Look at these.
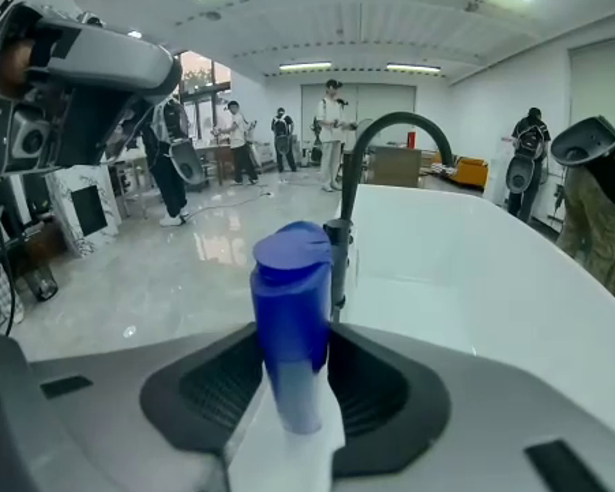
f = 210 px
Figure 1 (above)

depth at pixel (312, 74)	458 cm
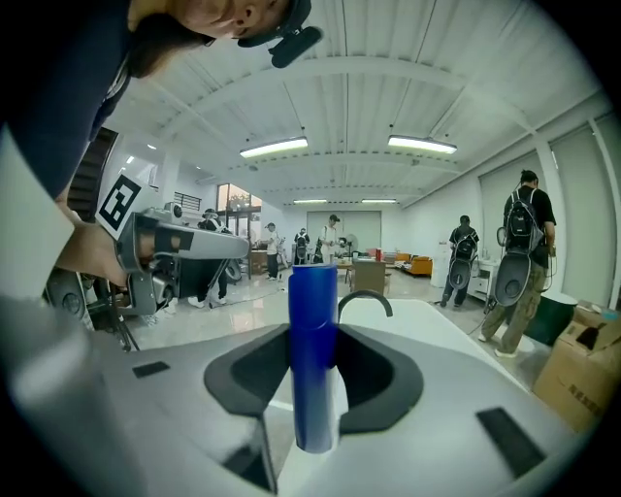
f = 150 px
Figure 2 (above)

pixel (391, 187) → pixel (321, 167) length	262 cm
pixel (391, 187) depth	435 cm
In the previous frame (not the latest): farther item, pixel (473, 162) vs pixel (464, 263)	pixel (473, 162)
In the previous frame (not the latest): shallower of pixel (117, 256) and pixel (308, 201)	pixel (117, 256)
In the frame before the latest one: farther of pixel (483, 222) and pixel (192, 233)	pixel (192, 233)
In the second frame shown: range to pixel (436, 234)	379 cm
